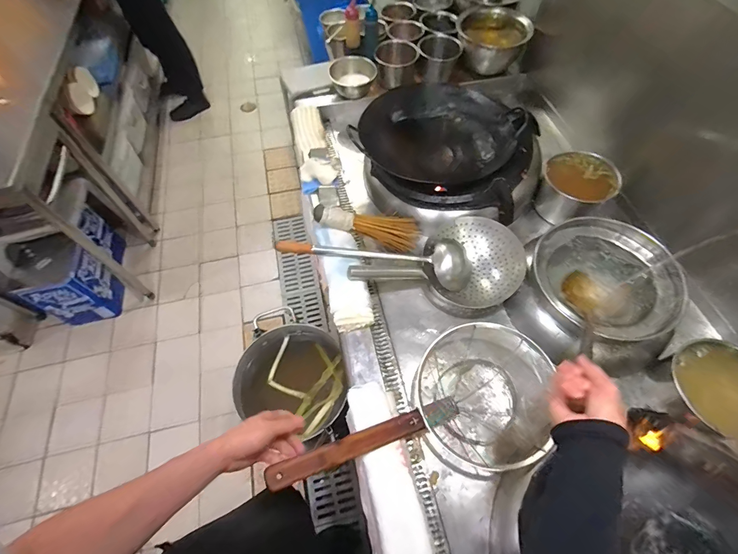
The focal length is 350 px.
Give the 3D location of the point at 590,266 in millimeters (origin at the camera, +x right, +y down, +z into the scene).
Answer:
(531, -25, 842)

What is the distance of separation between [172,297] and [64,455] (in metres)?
0.740

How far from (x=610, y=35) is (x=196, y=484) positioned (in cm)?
173.2

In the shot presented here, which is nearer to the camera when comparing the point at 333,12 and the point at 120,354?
the point at 333,12

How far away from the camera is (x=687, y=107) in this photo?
1.125 meters

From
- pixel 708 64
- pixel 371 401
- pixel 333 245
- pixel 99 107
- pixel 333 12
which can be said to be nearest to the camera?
pixel 371 401

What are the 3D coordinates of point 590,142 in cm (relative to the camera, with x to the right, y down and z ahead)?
(83.6, -50.8, 132.9)

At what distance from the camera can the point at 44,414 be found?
4.796 ft

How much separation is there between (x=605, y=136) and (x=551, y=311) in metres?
0.878

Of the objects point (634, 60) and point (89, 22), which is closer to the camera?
point (634, 60)

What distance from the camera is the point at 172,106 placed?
7.848 feet

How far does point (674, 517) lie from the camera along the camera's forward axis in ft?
2.014

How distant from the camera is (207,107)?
2.428 meters

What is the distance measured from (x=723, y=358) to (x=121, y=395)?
2.009m

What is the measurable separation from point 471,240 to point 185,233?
5.294 ft

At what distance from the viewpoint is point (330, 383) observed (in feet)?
3.204

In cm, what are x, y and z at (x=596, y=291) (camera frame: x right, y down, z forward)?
(51.0, 3.3, 79.1)

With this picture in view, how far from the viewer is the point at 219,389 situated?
1563 millimetres

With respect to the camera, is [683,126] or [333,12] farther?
[333,12]

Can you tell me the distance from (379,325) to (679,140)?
45.31 inches

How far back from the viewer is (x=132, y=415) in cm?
149.9

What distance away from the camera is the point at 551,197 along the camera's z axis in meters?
1.019

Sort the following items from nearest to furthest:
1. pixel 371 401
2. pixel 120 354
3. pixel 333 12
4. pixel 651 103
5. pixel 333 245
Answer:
1. pixel 371 401
2. pixel 333 245
3. pixel 651 103
4. pixel 333 12
5. pixel 120 354
